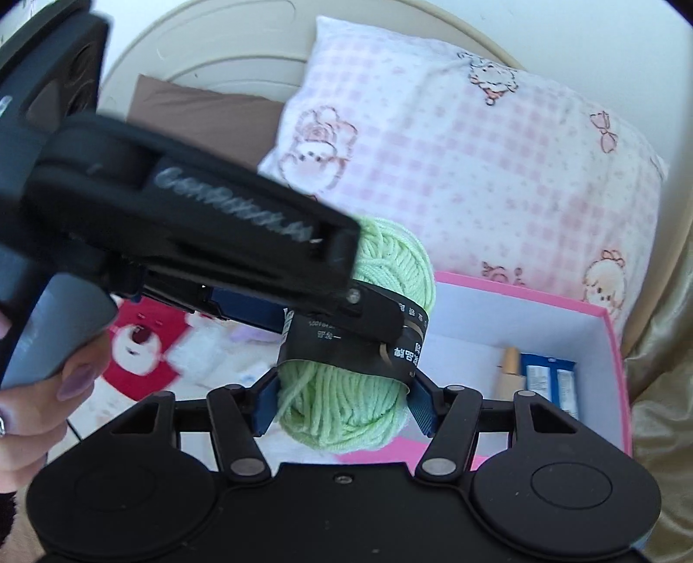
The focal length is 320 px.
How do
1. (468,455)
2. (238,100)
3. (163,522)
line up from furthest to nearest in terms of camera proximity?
(238,100) > (468,455) > (163,522)

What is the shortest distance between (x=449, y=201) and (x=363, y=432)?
0.37 metres

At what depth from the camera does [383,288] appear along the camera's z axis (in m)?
0.13

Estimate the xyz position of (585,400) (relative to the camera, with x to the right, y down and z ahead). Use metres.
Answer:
(0.284, 0.134, 0.284)

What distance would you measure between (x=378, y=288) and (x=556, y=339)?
34.1 cm

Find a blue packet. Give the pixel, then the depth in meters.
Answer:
(548, 382), 0.327 meters

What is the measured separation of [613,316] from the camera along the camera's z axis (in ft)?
1.18

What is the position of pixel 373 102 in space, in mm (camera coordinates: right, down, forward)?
(39, -251, 402)

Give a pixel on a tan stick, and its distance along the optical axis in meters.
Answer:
(512, 369), 0.342 meters

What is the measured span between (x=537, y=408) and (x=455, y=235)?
0.37 m

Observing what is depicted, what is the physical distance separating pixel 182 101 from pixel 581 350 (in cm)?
85.5

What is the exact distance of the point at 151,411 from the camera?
0.244 ft

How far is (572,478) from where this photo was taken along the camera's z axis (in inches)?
1.70

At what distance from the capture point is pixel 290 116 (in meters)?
0.44

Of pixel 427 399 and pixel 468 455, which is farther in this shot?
pixel 427 399

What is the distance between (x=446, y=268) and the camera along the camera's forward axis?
433 millimetres

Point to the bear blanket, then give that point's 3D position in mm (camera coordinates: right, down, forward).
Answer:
(137,347), at (-331, 100, 428)

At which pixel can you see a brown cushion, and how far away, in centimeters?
[202, 108], 55.8 centimeters

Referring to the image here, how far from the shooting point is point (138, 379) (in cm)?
38.6

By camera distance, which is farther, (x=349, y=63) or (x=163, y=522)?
(x=349, y=63)

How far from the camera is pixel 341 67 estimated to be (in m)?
0.40
